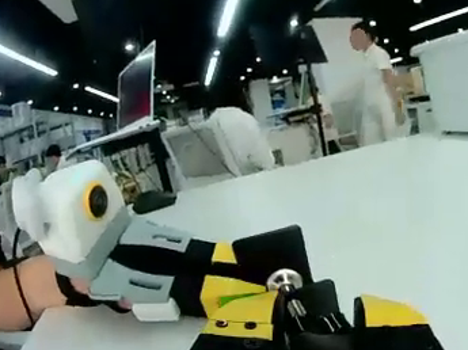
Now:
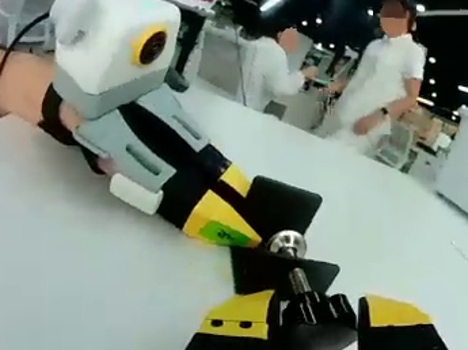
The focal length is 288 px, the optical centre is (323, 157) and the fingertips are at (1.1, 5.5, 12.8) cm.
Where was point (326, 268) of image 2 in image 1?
[321, 287]
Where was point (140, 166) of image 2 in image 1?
[145, 289]
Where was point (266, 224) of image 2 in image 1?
[263, 274]
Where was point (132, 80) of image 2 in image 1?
[102, 233]
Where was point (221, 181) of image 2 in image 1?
[215, 262]
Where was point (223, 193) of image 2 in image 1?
[219, 271]
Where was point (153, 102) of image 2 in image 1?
[133, 235]
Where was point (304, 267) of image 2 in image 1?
[299, 296]
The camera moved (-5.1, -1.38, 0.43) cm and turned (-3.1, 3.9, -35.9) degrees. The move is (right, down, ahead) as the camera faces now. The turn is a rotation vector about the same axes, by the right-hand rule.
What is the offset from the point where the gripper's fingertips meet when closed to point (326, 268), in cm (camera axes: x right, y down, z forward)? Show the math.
Match in image 1: (321, 287)
Lens distortion: significant, but it mostly cancels in the depth
Without the rotation = (321, 287) rotated by (3.1, -3.9, 35.9) degrees = (232, 240)
Parallax in x = 232 − 326 = -94 px
Pixels from centre = 232 − 323 = -91 px
Depth = (focal length × move right − pixels from centre × move ahead) ÷ parallax = (288 × (-5.1) − (-91) × 0.43) ÷ (-94) = (-1468.8 − (-39.13)) ÷ (-94) = -1429.67 ÷ (-94) = 15.2 cm
Right of the camera ≈ 0.2 cm
Down from the camera ≈ 6.2 cm
From the fingertips = (right, down, depth) − fingertips = (0.2, 6.2, 15.2) − (1.1, 5.5, 12.8) = (-0.9, 0.7, 2.4) cm
Would closing now pinch that exact spot? no
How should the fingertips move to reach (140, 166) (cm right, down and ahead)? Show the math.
Match in image 1: (145, 289)
Lens distortion: too large to triangulate
Estimated depth ≈ 13.5 cm
Right of the camera ≈ -10.1 cm
Down from the camera ≈ 0.5 cm
From the fingertips = (right, down, depth) − fingertips = (-10.1, 0.5, 13.5) − (1.1, 5.5, 12.8) = (-11.2, -5.0, 0.7) cm
Would closing now pinch that exact spot? no
